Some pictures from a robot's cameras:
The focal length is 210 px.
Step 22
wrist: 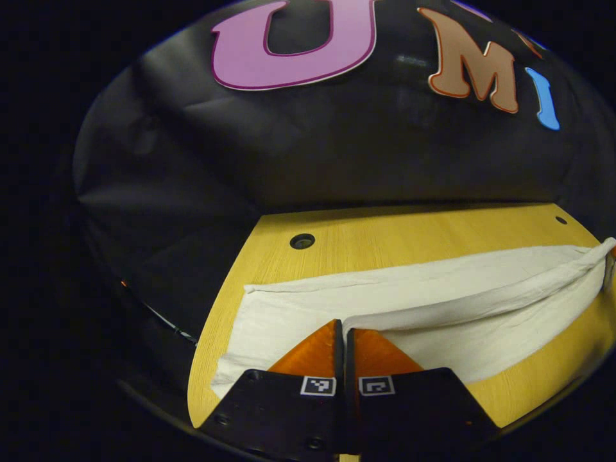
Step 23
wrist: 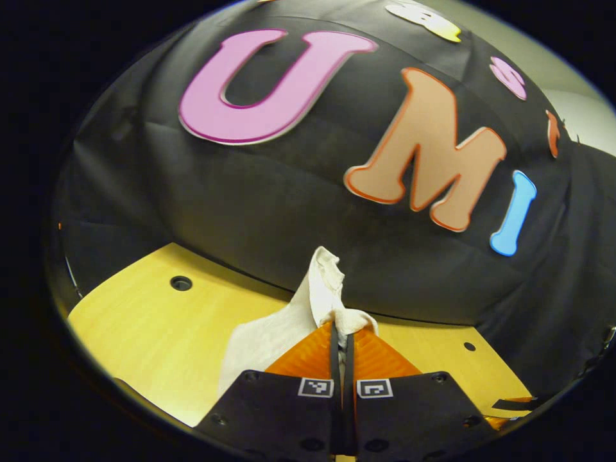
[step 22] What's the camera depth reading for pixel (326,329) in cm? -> That's 11.6 centimetres.
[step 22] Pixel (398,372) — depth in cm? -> Somewhere near 6.4 centimetres.
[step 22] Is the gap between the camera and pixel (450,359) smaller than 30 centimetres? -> Yes.
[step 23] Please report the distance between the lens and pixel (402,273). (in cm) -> 38.0 centimetres, roughly.
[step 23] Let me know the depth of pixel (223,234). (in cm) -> 38.2 centimetres.
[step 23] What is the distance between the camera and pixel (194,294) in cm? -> I'd estimate 35.1 centimetres.
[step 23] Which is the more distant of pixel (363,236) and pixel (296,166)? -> Pixel (363,236) lies farther out.
